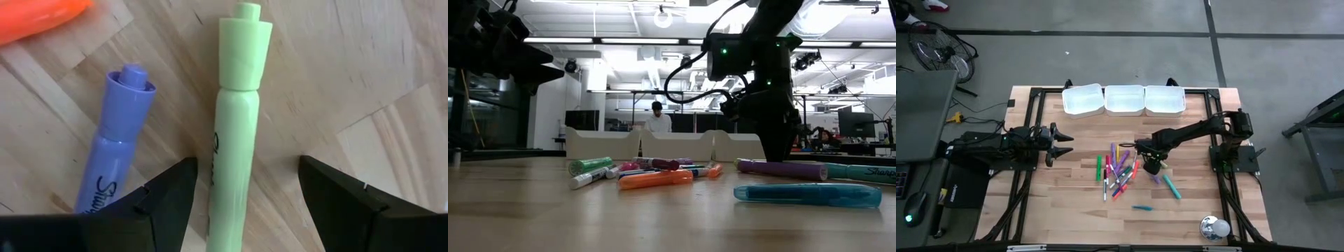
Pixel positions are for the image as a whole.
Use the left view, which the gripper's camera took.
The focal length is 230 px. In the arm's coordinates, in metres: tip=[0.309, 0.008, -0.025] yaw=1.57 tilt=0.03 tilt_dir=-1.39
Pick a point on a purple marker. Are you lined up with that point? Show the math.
Purple marker: pixel (115, 140)
Spot straight below the gripper: (248, 165)
Gap right in the image ≈ -0.049 m
Gap up in the image ≈ 0.024 m
Image right, in the arm's axes = (cos(yaw), sin(yaw)) = (cos(1.57), sin(1.57)) = (0.001, 1.000)
Image up, in the arm's axes = (-sin(yaw), cos(yaw)) = (-1.000, 0.001)
Move = gap right × image right + gap up × image up = -0.049 × (0.001, 1.000) + 0.024 × (-1.000, 0.001) = (-0.024, -0.049) m
New position = tip + move = (0.309, 0.008) + (-0.024, -0.049) = (0.285, -0.041) m
Length of the move = √((-0.024)² + (-0.049)²) = 0.055 m
Lined up (within 0.02 m)? 0.055 ≥ 0.02, so no
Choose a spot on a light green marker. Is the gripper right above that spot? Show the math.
Light green marker: pixel (234, 126)
Spot straight below the gripper: (248, 165)
Gap right in the image ≈ -0.008 m
Gap up in the image ≈ 0.030 m
Image right, in the arm's axes = (cos(yaw), sin(yaw)) = (cos(1.57), sin(1.57)) = (0.001, 1.000)
Image up, in the arm's axes = (-sin(yaw), cos(yaw)) = (-1.000, 0.001)
Move = gap right × image right + gap up × image up = -0.008 × (0.001, 1.000) + 0.030 × (-1.000, 0.001) = (-0.030, -0.008) m
New position = tip + move = (0.309, 0.008) + (-0.030, -0.008) = (0.279, 0.000) m
Length of the move = √((-0.030)² + (-0.008)²) = 0.031 m
Lined up (within 0.02 m)? 0.031 ≥ 0.02, so no
